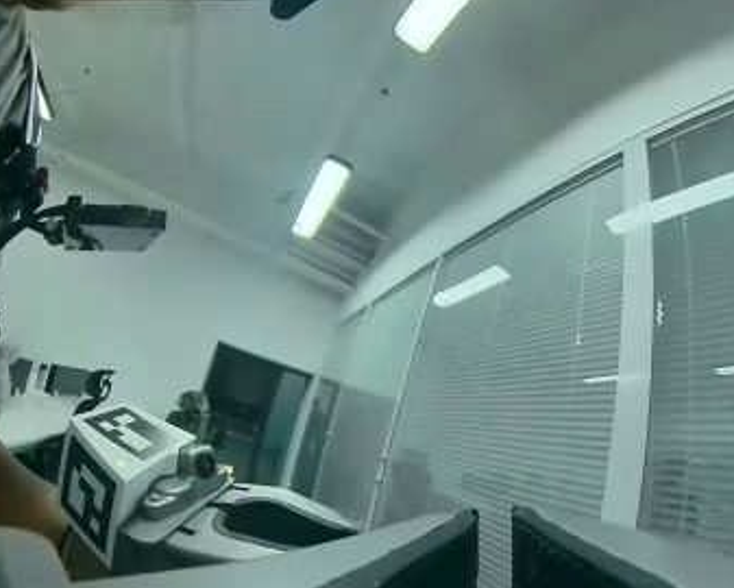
(1) Give me the range from the camera to pixel 436,573. No need to be exact.
Solution: about 0.07 metres
(2) Checking: how far is pixel 558,560 from my camera right now? No need to be exact.
Solution: about 0.06 metres
(3) what depth is pixel 247,510 at
No need to be exact.
Solution: about 0.23 metres
(4) Taking depth into account, what's the distance between pixel 247,510 and pixel 558,560? No need to be exact.
Solution: about 0.24 metres
(5) From where this photo was taken, how far away is pixel 275,545? No need to be exact.
Solution: about 0.18 metres
